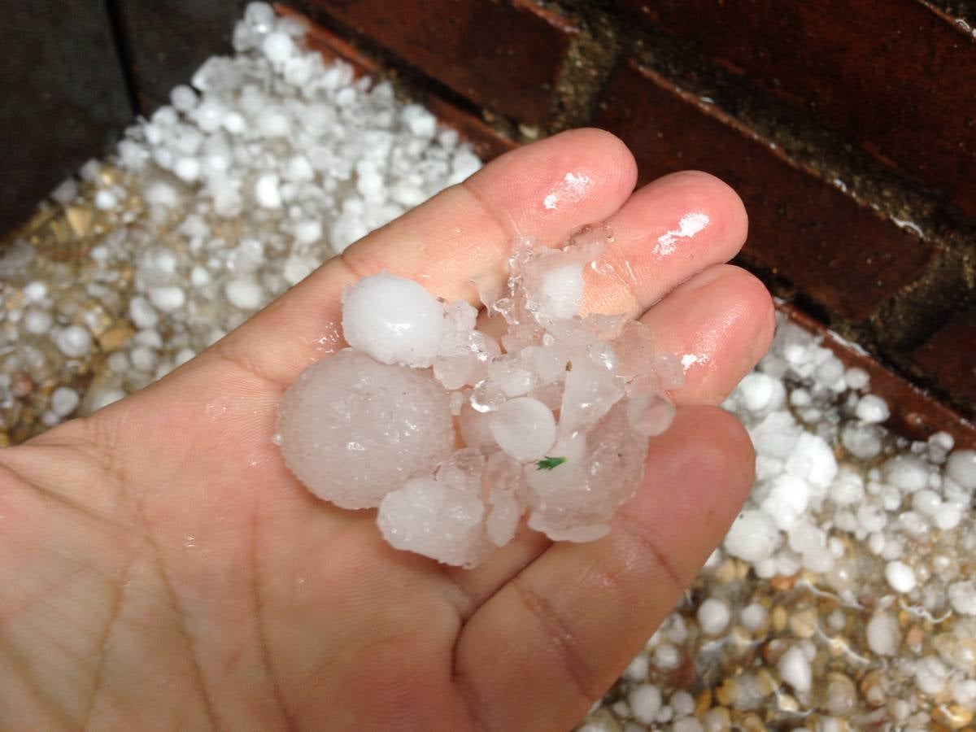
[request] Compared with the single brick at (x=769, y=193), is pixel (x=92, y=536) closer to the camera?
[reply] Yep
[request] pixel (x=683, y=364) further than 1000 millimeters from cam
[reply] Nope
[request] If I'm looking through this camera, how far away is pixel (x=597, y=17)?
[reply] Approximately 70.0 centimeters.
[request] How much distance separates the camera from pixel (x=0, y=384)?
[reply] I'd say 73.5 centimeters.
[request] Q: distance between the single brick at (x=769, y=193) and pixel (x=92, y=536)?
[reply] It's about 38.0 centimeters.
